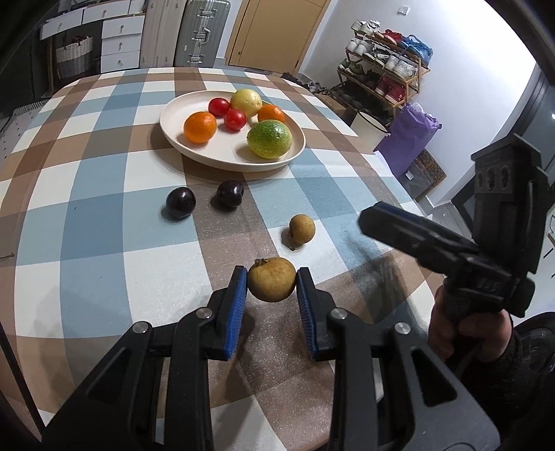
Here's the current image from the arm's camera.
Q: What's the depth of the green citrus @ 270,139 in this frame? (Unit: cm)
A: 22.4 centimetres from the camera.
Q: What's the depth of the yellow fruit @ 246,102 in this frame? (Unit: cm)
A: 27.1 centimetres from the camera.
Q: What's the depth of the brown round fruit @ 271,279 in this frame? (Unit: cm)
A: 11.1 centimetres from the camera.
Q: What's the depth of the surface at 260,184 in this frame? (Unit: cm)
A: 23.3 centimetres from the camera.
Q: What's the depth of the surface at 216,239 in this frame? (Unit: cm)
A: 17.5 centimetres from the camera.
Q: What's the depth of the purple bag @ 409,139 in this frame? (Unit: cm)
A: 109.3 centimetres from the camera.
